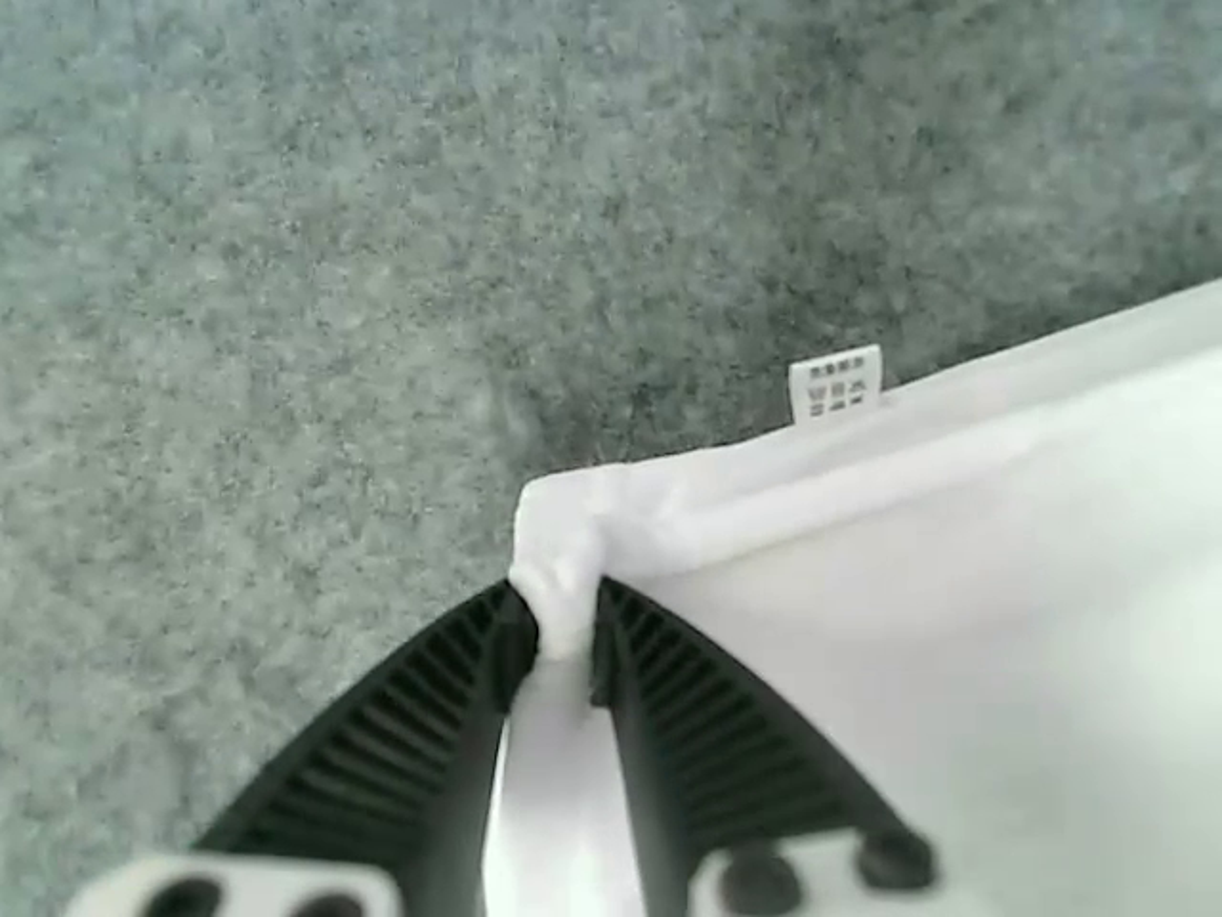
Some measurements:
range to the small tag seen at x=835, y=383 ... 0.146m
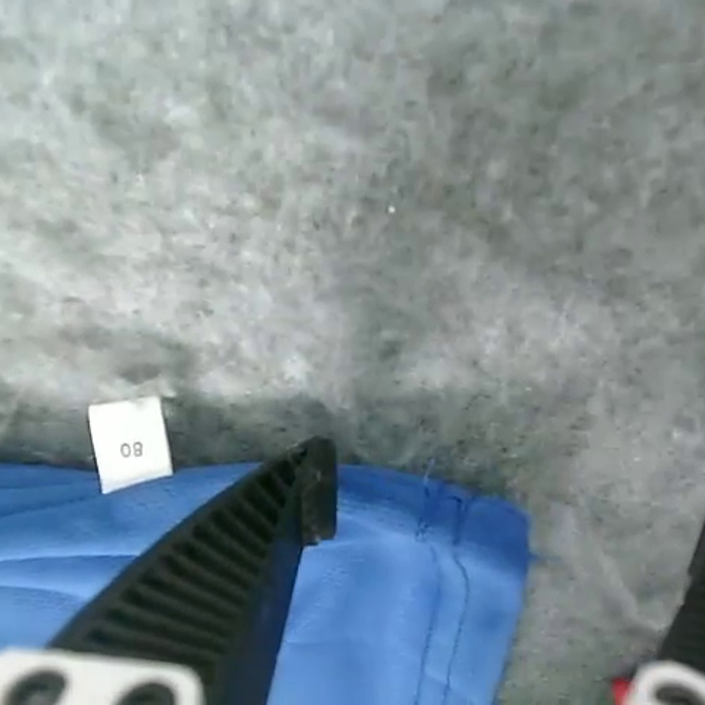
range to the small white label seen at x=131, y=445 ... 0.137m
